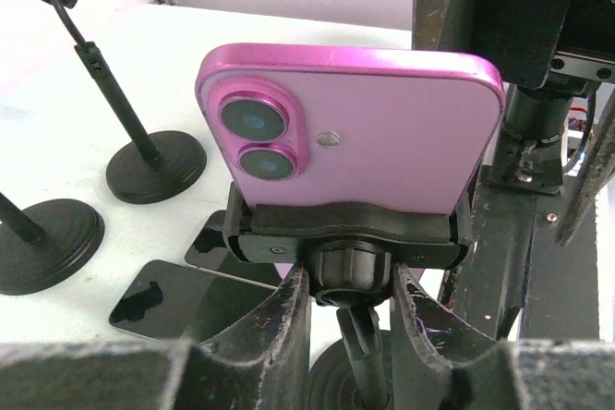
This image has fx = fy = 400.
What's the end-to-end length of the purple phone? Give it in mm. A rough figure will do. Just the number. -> 67
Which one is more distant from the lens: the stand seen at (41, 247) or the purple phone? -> stand
